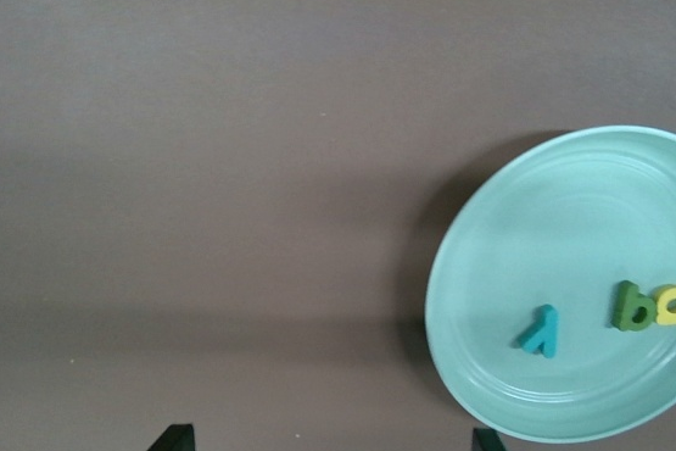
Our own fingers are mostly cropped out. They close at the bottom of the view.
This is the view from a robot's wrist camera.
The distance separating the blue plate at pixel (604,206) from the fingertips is twenty-one centimetres.
